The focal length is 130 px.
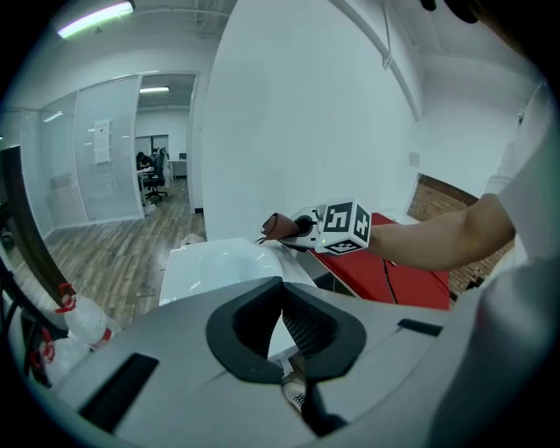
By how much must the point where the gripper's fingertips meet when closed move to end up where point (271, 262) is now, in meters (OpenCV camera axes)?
(-0.027, 0.043, 0.180)

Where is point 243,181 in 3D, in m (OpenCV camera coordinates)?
(-0.133, -0.142, 0.466)

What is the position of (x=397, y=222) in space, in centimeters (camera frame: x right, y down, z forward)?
(119.0, 2.5, 108.0)

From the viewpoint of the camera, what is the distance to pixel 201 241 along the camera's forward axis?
138.0cm

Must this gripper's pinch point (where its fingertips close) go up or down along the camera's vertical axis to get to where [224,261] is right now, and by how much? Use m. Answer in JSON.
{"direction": "down", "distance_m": 0.031}

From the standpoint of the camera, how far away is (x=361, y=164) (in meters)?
0.764

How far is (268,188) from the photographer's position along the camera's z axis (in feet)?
1.733

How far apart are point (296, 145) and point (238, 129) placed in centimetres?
23.9

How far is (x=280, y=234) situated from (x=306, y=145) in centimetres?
43.1

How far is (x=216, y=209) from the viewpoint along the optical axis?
459 mm

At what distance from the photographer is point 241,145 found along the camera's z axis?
0.406 m

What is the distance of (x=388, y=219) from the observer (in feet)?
3.636

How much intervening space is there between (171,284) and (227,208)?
0.334m

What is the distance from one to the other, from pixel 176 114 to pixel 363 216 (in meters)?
6.101

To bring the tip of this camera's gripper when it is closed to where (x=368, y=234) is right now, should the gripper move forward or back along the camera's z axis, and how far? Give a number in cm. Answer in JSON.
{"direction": "forward", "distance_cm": 9.5}

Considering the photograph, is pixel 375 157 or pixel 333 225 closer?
pixel 333 225

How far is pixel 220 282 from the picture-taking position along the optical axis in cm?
21.1

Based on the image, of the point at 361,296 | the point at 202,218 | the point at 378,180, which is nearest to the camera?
the point at 361,296

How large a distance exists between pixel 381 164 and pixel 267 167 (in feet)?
3.353

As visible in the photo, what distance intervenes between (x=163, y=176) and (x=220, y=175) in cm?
336.3

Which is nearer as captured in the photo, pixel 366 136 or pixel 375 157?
pixel 366 136

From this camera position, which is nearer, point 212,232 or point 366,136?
point 212,232

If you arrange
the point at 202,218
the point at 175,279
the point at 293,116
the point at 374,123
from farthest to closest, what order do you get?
1. the point at 202,218
2. the point at 374,123
3. the point at 293,116
4. the point at 175,279

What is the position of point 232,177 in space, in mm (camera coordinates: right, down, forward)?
(-168, -152, 439)

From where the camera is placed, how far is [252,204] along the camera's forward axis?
525 mm

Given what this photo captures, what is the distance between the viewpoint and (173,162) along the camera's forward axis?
12.232 feet

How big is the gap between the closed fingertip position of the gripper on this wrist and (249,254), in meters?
0.196
